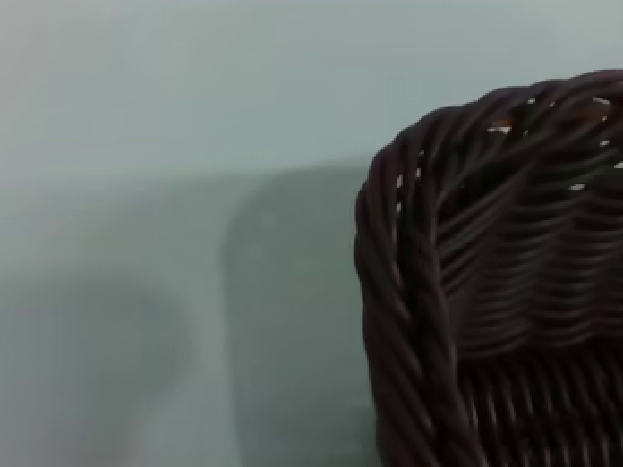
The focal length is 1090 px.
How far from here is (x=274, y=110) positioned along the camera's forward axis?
1.174ft

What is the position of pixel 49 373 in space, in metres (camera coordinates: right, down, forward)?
(-0.072, 0.038, 0.294)

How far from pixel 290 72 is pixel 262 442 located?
0.130m

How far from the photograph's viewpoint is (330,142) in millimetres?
358

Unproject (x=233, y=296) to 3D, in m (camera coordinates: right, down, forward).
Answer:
(-0.023, 0.019, 0.321)

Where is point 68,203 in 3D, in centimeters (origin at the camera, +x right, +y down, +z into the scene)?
(-7.2, -0.9, 32.1)

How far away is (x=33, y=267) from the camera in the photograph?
0.308 meters

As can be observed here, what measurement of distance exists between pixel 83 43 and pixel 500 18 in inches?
6.05

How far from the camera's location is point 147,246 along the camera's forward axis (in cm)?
32.1

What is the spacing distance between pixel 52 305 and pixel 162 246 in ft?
0.124

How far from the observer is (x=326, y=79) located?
0.370 m

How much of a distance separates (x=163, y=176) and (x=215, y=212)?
0.019 m

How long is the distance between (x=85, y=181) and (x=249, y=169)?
0.052m

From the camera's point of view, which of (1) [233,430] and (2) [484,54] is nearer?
(1) [233,430]

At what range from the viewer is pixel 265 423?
11.99 inches

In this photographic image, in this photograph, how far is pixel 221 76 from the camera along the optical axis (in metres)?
0.359

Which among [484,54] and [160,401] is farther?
[484,54]

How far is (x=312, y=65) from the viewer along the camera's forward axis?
1.219ft

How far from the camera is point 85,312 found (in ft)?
1.003

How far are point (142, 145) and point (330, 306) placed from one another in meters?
0.077

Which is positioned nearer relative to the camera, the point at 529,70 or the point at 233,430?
the point at 233,430
